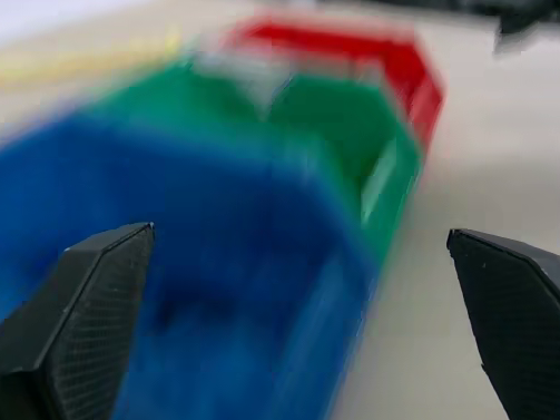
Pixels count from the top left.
- distance from camera to the surface at column 303, row 76: 29.1 cm
- camera-nearest of the surface at column 128, row 312 and the surface at column 102, row 143: the surface at column 128, row 312
- the surface at column 514, row 274 z distance from camera: 7.7 cm
- deeper of the surface at column 484, row 270 and the surface at column 263, row 165: the surface at column 263, row 165
